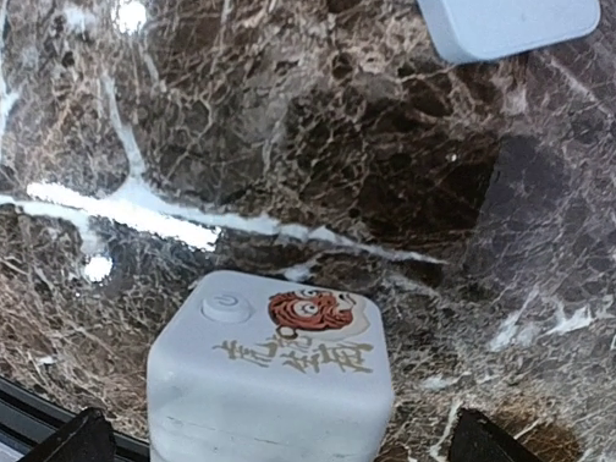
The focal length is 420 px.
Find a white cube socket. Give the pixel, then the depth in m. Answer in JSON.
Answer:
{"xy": [269, 407], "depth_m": 0.083}

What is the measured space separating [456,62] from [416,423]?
5.07 inches

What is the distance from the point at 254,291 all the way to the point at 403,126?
0.065 meters

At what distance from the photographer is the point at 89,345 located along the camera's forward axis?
5.88 inches

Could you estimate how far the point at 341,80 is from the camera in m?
0.116

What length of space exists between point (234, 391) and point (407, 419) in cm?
9.4

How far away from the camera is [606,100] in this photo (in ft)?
0.361

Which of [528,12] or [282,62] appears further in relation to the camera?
[282,62]

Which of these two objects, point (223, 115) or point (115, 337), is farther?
point (115, 337)

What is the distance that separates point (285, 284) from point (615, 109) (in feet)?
0.410

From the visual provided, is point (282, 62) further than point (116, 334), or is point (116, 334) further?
point (116, 334)

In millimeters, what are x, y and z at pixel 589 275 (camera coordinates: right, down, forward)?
(102, 16, 127)

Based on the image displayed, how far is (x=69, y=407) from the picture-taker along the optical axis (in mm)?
162

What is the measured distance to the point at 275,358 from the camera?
90mm

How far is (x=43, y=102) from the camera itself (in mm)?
122

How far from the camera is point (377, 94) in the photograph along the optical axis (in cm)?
11.6

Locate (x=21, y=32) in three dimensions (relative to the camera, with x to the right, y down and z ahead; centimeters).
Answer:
(-10.3, -7.2, 11.5)

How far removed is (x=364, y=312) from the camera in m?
0.118
